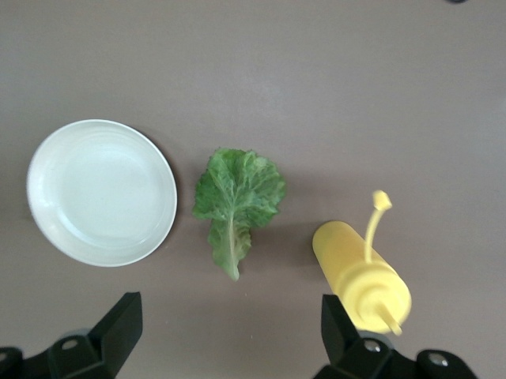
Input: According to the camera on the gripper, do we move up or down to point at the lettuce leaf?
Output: Up.
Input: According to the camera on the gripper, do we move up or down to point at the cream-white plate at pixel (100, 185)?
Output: Up.
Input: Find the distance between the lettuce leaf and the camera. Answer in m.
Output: 0.406 m.
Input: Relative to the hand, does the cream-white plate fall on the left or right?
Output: Left.
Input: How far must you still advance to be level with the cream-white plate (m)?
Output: 0.263 m.
